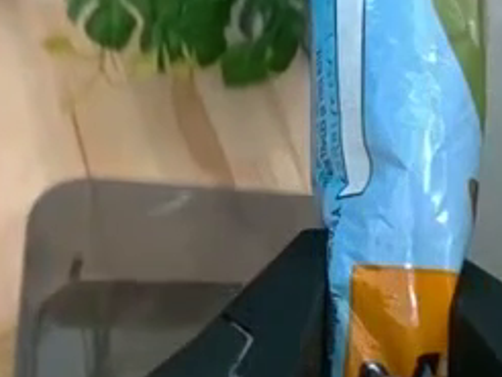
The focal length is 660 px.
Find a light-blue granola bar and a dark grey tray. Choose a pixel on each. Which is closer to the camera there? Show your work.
Light-blue granola bar: pixel (392, 78), depth ≈ 9.0 cm
Dark grey tray: pixel (137, 280), depth ≈ 33.6 cm
Comparison: 9.0 < 33.6
Closer: light-blue granola bar
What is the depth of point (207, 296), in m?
0.35
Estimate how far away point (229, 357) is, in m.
0.07
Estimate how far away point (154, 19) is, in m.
0.36
